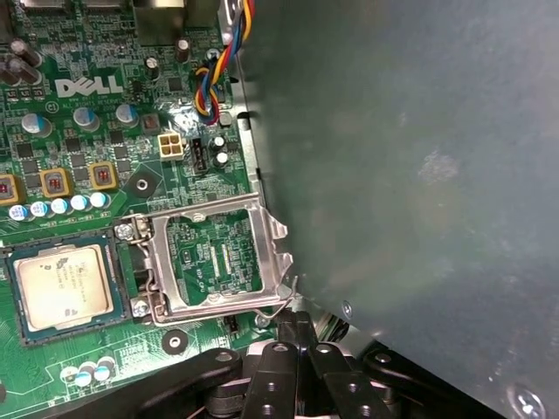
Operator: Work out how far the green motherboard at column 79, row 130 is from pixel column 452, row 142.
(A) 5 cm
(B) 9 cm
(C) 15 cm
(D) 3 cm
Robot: (C) 15 cm
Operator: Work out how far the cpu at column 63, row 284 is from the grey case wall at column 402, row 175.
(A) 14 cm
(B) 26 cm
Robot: (A) 14 cm
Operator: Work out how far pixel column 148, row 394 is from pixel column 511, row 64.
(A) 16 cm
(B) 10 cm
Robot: (B) 10 cm
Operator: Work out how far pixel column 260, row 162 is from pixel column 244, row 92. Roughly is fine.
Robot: 4 cm.
